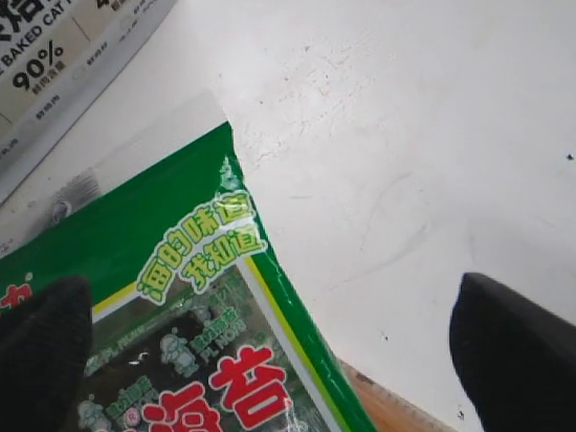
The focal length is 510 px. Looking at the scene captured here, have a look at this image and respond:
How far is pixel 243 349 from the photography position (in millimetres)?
182

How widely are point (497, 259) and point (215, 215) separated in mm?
159

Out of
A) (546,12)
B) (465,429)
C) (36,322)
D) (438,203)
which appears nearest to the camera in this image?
(36,322)

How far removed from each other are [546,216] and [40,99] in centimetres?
26.3

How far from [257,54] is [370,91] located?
6.8 centimetres

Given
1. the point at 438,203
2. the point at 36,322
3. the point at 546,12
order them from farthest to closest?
the point at 546,12 > the point at 438,203 > the point at 36,322

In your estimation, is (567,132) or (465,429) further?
(567,132)

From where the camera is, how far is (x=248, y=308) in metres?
0.183

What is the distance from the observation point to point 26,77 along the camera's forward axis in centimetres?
23.1

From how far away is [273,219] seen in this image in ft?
0.889

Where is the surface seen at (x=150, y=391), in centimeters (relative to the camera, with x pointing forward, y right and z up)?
(18.7, -4.9, -6.3)

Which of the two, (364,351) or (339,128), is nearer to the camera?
(364,351)

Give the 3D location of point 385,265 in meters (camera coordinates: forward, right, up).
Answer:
(0.268, 0.050, -0.025)

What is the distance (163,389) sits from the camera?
0.186 meters

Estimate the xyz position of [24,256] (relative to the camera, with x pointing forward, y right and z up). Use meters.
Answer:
(0.202, -0.104, -0.016)

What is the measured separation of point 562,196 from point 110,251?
0.758ft

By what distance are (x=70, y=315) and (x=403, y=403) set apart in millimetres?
187

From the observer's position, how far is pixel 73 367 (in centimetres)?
10.6

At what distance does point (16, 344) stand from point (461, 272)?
0.227 meters

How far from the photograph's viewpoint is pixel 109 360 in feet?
0.621

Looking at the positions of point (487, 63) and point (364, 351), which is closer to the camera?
point (364, 351)

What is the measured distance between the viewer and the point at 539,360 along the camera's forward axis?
3.40 inches

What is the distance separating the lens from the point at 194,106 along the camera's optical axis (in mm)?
283
